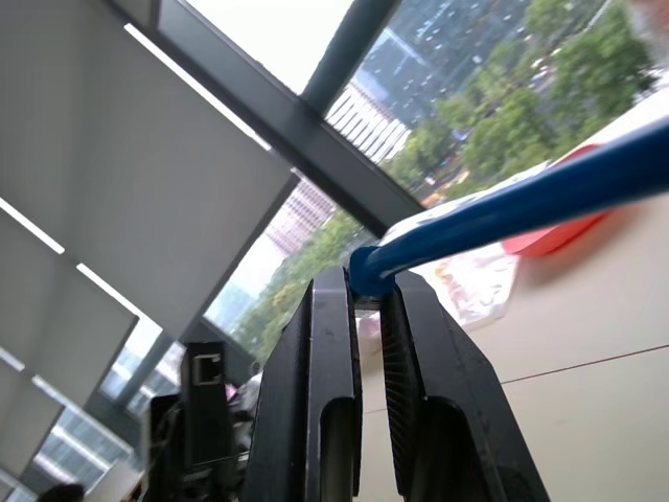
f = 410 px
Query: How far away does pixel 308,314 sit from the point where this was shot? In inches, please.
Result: 3.0 in
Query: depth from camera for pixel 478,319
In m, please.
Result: 0.466 m
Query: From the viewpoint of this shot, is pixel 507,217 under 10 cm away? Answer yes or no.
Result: yes
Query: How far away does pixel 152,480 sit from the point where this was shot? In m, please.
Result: 0.202 m
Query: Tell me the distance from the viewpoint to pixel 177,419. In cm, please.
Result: 20.8 cm
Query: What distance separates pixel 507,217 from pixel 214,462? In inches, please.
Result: 7.5 in
